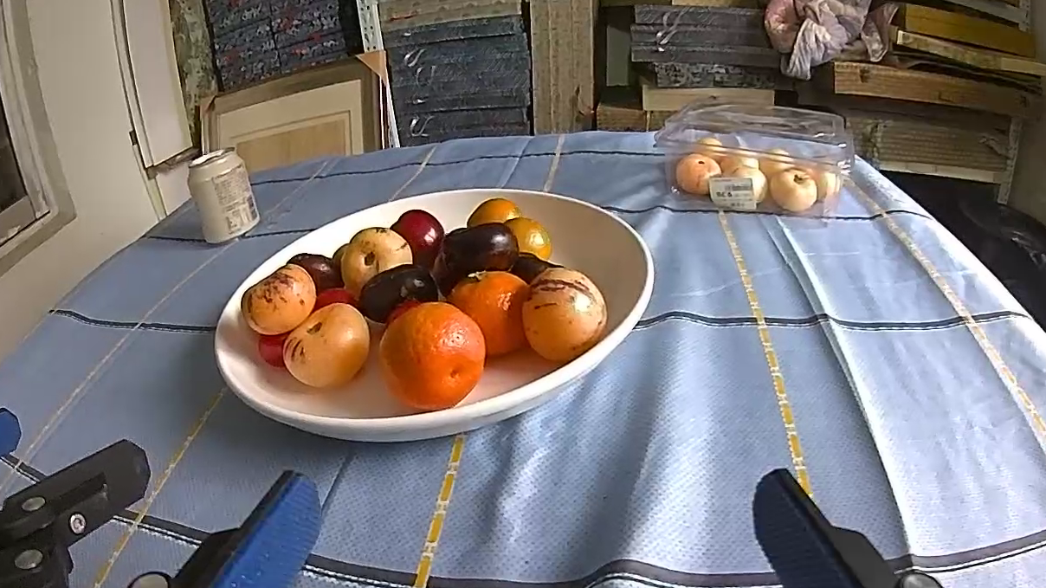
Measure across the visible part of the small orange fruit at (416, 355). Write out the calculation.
Actual size ≈ 4.6 cm
Opposite edges: (379, 355), (485, 355)
Size in pixels = 485 − 379 = 106 px
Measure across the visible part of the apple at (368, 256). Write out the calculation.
Actual size ≈ 4.4 cm
Opposite edges: (341, 273), (402, 236)
Size in pixels = √((402 − 341)² + (273 − 236)²) = 71 px
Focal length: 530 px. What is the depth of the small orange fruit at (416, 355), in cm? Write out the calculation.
Distance = focal length × actual size ÷ size in pixels = 530 × 4.6 ÷ 106 = 23.0 cm
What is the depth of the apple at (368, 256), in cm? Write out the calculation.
Distance = focal length × actual size ÷ size in pixels = 530 × 4.4 ÷ 71 = 32.8 cm
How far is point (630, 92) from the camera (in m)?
1.305
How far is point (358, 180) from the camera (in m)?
0.582
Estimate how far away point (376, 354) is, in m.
0.276
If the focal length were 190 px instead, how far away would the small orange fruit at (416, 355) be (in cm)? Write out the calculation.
Distance = focal length × actual size ÷ size in pixels = 190 × 4.6 ÷ 106 = 8.2 cm
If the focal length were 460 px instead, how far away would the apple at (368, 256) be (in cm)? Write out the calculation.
Distance = focal length × actual size ÷ size in pixels = 460 × 4.4 ÷ 71 = 28.5 cm
